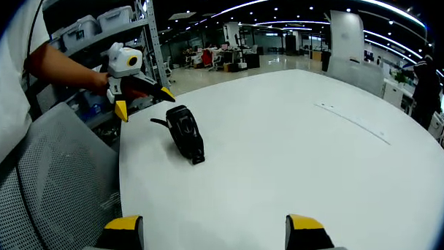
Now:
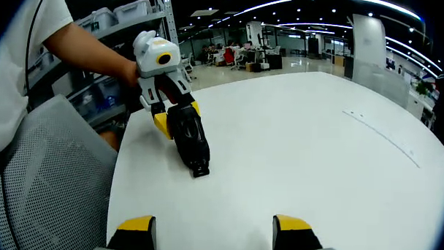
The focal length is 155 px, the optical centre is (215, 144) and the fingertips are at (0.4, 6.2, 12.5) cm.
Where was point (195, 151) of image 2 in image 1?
[192, 144]
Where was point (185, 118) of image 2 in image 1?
[182, 118]
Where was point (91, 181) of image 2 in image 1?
[99, 180]
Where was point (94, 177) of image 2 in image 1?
[101, 176]
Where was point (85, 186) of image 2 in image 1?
[94, 185]
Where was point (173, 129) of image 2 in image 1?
[173, 127]
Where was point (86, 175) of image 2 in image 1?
[93, 174]
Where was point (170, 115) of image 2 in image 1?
[169, 116]
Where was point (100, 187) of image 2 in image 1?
[108, 184]
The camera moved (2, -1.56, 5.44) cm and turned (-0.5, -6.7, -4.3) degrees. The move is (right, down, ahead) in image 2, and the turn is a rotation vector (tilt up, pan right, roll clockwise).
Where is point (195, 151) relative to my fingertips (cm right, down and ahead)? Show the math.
Match in image 1: (192, 144)
Lens distortion: small
With the camera's turn undone = (192, 144) rotated by (0.5, 6.7, 4.3) degrees = (210, 142)
Parallax in x = 210 − 195 = 15 px
Pixels from centre = 210 − 215 = -5 px
Depth = (focal length × move right − pixels from centre × move ahead) ÷ parallax = (155 × 2 − (-5) × 5.44) ÷ 15 = (310 − (-27.2)) ÷ 15 = 337.2 ÷ 15 = 22.5 cm
Right of the camera = (x − centre x) × depth ÷ focal length = (195 − 215) × 22.5 ÷ 155 = -2.9 cm
Down from the camera = (y − centre y) × depth ÷ focal length = (151 − 144) × 22.5 ÷ 155 = 1.0 cm
Offset = (right, down, depth) − fingertips = (-2.9, 1.0, 22.5) − (0.4, 6.2, 12.5) = (-3.3, -5.2, 10.0) cm
Between the fingers? no
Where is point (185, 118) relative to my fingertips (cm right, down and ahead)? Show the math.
Match in image 1: (182, 118)
Lens distortion: small
With the camera's turn undone = (182, 118) rotated by (0.5, 6.7, 4.3) degrees = (203, 115)
Parallax in x = 203 − 185 = 18 px
Pixels from centre = 203 − 215 = -12 px
Depth = (focal length × move right − pixels from centre × move ahead) ÷ parallax = (155 × 2 − (-12) × 5.44) ÷ 18 = (310 − (-65.28)) ÷ 18 = 375.28 ÷ 18 = 20.8 cm
Right of the camera ≈ -4.2 cm
Down from the camera ≈ -3.6 cm
Offset = (right, down, depth) − fingertips = (-4.2, -3.6, 20.8) − (0.4, 6.2, 12.5) = (-4.6, -9.8, 8.3) cm
Between the fingers? no
